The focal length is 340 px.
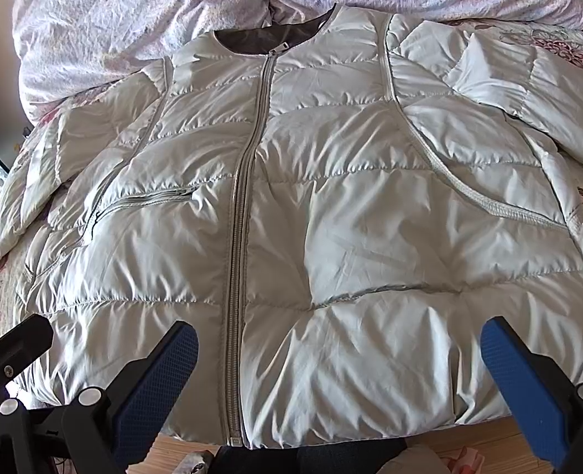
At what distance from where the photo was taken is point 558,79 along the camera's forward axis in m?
0.26

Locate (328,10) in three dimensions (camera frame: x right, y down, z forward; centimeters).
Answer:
(4.8, -36.1, 45.6)

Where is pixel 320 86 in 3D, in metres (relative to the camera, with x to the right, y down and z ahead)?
(0.028, -0.164, 0.347)

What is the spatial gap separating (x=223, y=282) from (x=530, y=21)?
0.61 m

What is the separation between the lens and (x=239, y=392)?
19.7 centimetres

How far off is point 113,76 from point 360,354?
0.64 meters

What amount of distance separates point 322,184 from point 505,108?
0.19m

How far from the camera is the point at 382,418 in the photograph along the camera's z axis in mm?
168

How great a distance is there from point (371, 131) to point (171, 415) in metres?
0.26

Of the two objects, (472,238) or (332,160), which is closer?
(472,238)

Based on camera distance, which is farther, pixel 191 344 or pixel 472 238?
pixel 472 238

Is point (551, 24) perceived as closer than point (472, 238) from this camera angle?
No

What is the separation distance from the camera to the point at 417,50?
1.147 ft

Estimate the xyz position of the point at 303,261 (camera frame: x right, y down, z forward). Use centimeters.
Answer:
(0.8, 1.7, 24.4)

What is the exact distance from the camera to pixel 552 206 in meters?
0.21

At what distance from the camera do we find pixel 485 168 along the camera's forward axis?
0.24 m

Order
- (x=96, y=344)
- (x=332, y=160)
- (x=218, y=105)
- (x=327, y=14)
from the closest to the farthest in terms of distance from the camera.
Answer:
(x=96, y=344), (x=332, y=160), (x=218, y=105), (x=327, y=14)

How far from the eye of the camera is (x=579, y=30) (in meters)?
0.36

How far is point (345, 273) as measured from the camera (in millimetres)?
224

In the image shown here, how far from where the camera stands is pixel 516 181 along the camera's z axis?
223 millimetres

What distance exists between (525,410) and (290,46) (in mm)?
478

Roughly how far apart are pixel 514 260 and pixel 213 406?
0.22 m

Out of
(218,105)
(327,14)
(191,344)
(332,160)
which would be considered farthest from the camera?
(327,14)
